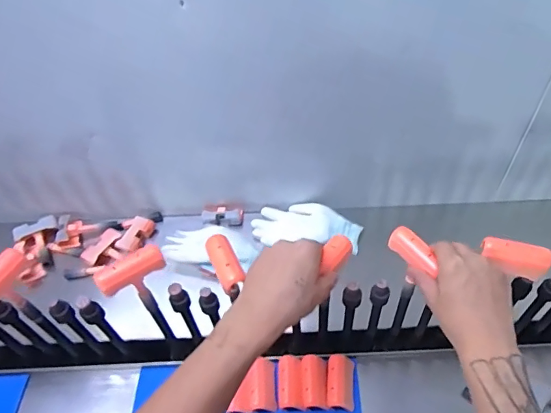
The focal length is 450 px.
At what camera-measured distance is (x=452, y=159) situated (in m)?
0.791

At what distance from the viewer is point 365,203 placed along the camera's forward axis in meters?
0.890

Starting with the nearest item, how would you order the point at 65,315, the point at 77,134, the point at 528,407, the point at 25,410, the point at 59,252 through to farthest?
the point at 528,407, the point at 65,315, the point at 25,410, the point at 77,134, the point at 59,252

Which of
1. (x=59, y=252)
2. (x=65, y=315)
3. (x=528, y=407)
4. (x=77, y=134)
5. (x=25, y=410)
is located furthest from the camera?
(x=59, y=252)

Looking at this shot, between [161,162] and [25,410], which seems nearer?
[25,410]

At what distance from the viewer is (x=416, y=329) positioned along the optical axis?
685 mm

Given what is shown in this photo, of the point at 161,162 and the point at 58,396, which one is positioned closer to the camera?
the point at 58,396

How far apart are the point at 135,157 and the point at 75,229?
185 millimetres

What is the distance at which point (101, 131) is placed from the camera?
31.30 inches

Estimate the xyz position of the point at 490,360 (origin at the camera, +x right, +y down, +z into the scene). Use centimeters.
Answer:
(19.5, 14.0, 38.2)

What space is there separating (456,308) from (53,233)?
775 mm

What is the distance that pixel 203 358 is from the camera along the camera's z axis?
0.388 m

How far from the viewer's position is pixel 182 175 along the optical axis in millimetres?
891

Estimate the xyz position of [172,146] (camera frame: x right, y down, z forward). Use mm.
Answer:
(-188, -109, 858)

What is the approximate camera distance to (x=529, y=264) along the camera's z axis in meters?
0.496

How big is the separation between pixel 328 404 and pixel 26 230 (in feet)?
2.129

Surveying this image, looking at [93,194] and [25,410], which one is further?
[93,194]

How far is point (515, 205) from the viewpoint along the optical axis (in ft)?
2.942

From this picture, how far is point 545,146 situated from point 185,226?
68.4cm

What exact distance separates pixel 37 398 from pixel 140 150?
0.439 m

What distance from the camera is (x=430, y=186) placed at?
85.0cm

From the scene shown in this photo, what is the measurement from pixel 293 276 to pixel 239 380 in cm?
10.6

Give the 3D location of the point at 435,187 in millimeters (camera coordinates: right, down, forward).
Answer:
(313, -37, 853)
